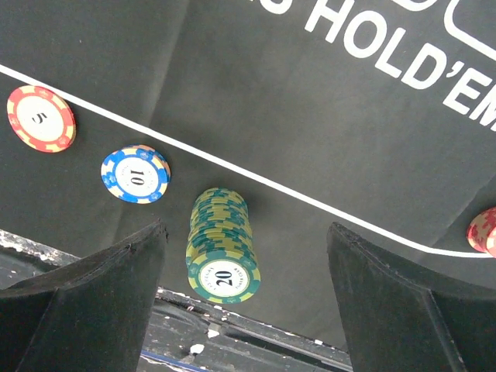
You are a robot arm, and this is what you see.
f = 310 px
what is distance of the blue-white chip at 135,170 to the camera
Use inches. Number only. 7.7
What's the actual width across the blue-white chip at 135,170 (inches)? Number only. 1.9
